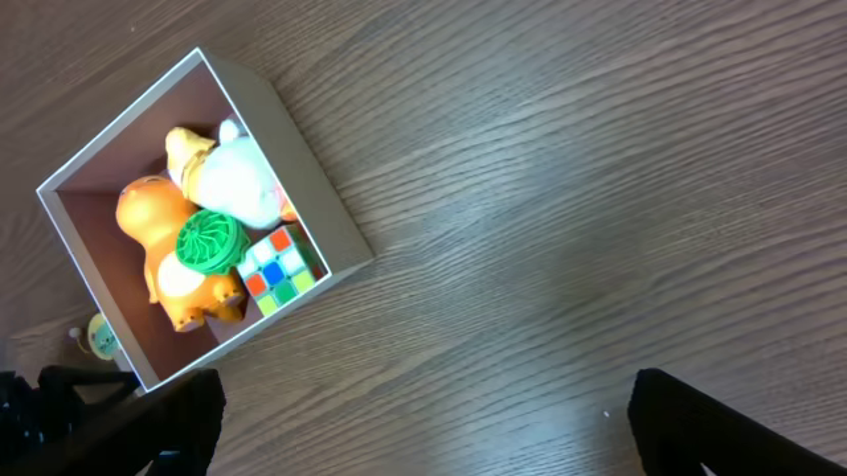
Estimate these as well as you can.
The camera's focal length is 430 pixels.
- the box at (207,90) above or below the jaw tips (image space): above
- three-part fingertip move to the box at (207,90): 17.4 cm to the left; 3.5 cm up; 29.1 cm forward
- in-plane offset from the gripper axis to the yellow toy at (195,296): 18.7 cm to the left; 12.1 cm down
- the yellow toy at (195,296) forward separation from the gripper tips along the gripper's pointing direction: 22.7 cm
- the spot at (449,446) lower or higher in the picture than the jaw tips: lower
